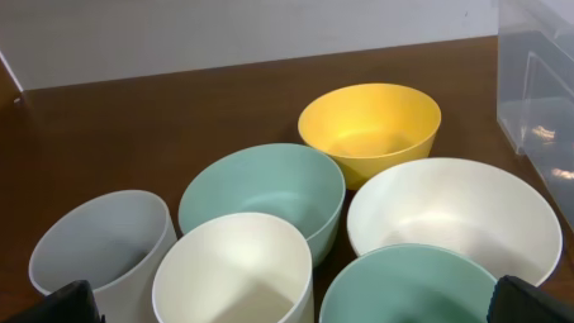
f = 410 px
What's the range from the camera to the point at column 34, row 266 in cm? Roughly is fine.
Answer: 22 centimetres
How far into the scene is the point at column 52, row 198, counting from the camera in cm? Roughly is fine.
Answer: 42 centimetres
What distance separates the point at column 288, row 262 from the camera in cm? Roughly is fine.
Answer: 22 centimetres
depth check: the point at column 232, row 252 vs the point at column 390, row 279, which is farther
Answer: the point at column 232, row 252
Compute the depth of the point at column 242, row 74 in camera coordinates. I need it in cm. Roughly is fine.
Answer: 59 centimetres
Judge whether the point at column 121, row 98 lies more than 100 centimetres away from the camera.
Answer: no
